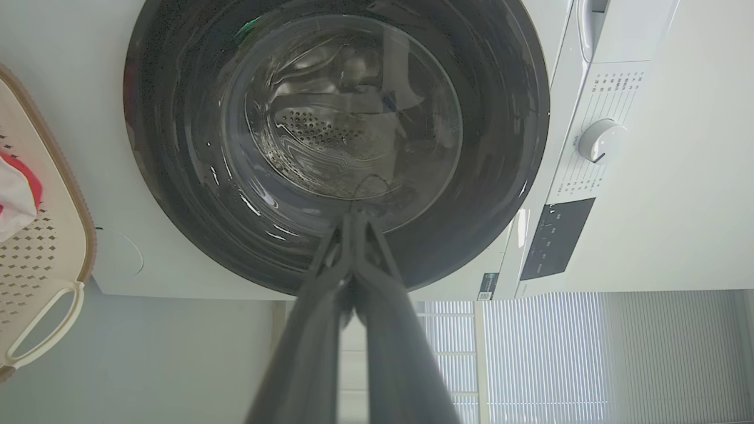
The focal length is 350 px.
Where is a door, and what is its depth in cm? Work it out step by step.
Pixel: (185, 93)
Opposite edges: (126, 122), (547, 122)
Span in pixels = 547 - 126 = 421 px
Physical span ≈ 49.1 cm
Distance from the camera = focal length × physical span / span in pixels = 350 × 49.1 / 421 = 40.8 cm
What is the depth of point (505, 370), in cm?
199.3
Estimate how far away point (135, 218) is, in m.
0.53
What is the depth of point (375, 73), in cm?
43.9
